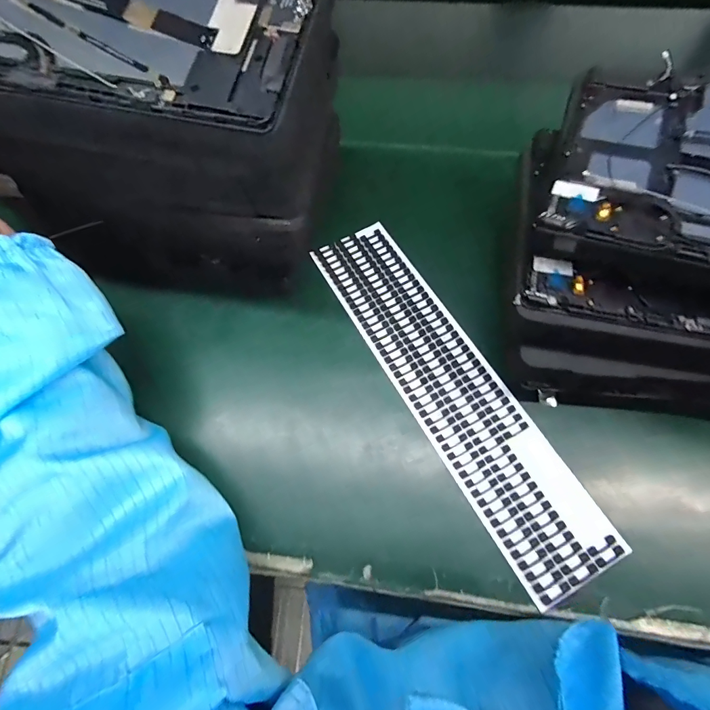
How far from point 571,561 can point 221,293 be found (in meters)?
0.319

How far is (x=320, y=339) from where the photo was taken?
318mm

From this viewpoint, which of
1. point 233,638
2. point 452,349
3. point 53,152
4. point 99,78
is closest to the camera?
point 233,638

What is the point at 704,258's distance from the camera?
0.634 ft

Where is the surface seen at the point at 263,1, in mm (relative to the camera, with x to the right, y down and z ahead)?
(-45, -177, 195)

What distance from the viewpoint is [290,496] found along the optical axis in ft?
0.884

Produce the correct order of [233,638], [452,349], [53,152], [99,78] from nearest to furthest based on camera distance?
[233,638] → [99,78] → [53,152] → [452,349]

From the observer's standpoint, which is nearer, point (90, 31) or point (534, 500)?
point (90, 31)

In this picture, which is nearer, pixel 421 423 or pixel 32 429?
pixel 32 429

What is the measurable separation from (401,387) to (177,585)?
183 mm

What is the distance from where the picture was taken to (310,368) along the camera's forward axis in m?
0.310

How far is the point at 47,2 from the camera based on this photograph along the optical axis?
199mm

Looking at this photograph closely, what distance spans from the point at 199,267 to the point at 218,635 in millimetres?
255

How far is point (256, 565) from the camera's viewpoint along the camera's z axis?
0.831 feet

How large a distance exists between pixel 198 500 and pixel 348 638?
10.6 cm

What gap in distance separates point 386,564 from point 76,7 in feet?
1.160

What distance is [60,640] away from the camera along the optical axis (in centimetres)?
15.5

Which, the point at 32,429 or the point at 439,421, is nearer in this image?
the point at 32,429

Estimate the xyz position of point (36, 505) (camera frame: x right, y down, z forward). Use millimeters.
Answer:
(-155, 73, 191)

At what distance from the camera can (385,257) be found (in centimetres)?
34.1

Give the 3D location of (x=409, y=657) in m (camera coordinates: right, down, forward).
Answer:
(0.028, 0.153, 0.197)

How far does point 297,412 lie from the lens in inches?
11.65

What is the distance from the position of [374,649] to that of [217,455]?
155 millimetres
